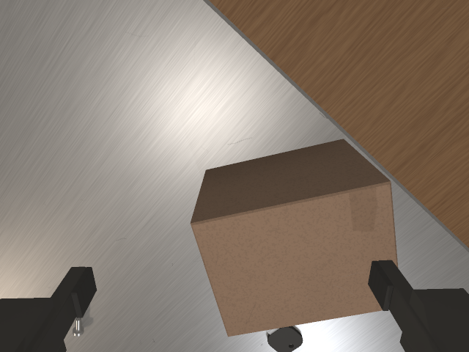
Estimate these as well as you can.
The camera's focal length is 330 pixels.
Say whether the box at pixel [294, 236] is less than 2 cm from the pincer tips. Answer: nope
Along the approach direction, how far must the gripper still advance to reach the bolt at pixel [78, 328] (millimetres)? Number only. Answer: 77
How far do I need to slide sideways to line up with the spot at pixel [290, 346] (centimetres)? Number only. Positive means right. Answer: 4.4
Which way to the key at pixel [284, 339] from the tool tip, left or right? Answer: right
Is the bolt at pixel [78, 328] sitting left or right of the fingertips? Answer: left
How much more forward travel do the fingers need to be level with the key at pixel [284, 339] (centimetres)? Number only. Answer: 7.3
